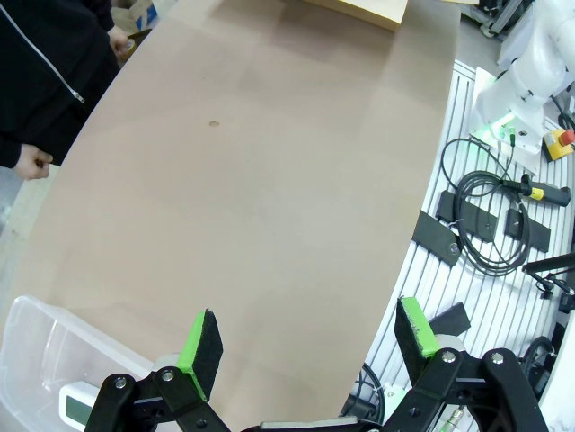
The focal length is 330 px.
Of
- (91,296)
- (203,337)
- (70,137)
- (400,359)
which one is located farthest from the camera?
(70,137)

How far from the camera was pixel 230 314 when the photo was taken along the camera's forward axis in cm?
44.1

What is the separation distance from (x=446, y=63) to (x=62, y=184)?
0.765 meters

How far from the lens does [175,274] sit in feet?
1.478

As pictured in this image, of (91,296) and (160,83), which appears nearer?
(91,296)

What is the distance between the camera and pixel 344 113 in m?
0.515

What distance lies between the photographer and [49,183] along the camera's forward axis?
1298 mm

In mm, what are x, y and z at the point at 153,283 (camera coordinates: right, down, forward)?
(-196, 96, 446)

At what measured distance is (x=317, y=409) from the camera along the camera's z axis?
1.358 feet

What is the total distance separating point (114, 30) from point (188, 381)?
85.8cm

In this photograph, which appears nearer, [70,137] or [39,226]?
[39,226]

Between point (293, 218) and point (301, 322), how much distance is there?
0.150 meters

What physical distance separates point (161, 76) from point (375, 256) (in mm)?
480

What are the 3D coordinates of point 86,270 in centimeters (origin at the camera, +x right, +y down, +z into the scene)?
(-31.7, 8.2, 44.5)

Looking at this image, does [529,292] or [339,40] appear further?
[529,292]

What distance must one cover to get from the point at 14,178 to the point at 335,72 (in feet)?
5.589

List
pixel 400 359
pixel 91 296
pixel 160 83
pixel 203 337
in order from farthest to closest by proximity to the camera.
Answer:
pixel 400 359
pixel 160 83
pixel 91 296
pixel 203 337

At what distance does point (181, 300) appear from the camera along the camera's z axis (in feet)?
1.452

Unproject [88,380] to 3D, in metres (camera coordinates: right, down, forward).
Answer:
(-0.318, 0.259, 0.407)

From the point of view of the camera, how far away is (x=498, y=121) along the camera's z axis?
63.7cm

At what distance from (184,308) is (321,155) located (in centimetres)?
30.7

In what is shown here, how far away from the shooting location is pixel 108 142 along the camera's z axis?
1.617ft

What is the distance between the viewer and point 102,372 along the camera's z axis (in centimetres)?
41.3
